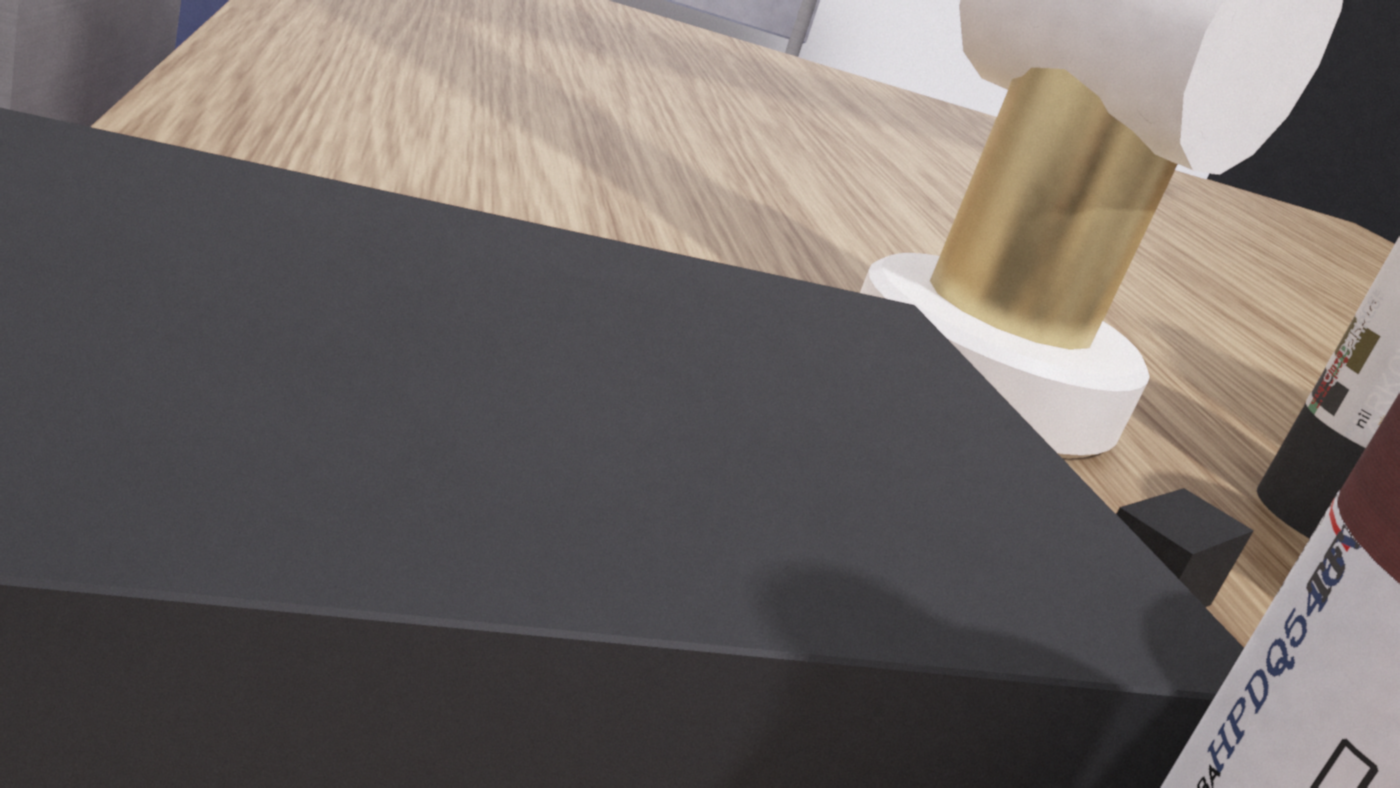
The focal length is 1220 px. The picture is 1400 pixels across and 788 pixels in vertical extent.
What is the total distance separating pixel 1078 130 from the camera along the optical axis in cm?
41.8

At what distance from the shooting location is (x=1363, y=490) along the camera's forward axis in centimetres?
14.1

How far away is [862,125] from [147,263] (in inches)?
31.58

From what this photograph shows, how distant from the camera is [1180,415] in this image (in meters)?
0.541

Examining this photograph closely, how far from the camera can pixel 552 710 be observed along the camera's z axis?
17.7cm

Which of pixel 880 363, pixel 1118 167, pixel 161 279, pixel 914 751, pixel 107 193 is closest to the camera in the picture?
pixel 914 751

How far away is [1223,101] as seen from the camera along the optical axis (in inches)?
15.73

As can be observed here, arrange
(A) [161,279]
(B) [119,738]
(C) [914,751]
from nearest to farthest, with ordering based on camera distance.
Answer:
(B) [119,738] → (C) [914,751] → (A) [161,279]

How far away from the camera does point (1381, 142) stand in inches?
157.94

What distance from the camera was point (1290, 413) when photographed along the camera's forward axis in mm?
599

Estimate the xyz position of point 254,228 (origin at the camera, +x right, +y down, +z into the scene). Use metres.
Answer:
(-0.097, -0.036, 0.266)

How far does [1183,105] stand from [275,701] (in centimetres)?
33.2

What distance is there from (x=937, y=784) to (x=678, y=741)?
49 millimetres

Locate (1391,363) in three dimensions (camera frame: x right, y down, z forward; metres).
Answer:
(0.244, -0.011, 0.429)

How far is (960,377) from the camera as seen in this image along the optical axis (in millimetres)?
321

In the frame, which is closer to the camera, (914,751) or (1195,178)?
(914,751)

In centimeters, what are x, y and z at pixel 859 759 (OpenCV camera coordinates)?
(2.6, 5.9, 19.7)

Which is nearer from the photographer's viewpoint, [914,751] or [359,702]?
[359,702]

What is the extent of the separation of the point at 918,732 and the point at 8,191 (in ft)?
0.670

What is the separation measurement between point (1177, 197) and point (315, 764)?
113.9 cm

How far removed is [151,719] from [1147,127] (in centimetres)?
35.3

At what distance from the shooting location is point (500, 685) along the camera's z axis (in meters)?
0.172

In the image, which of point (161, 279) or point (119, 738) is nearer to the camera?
point (119, 738)
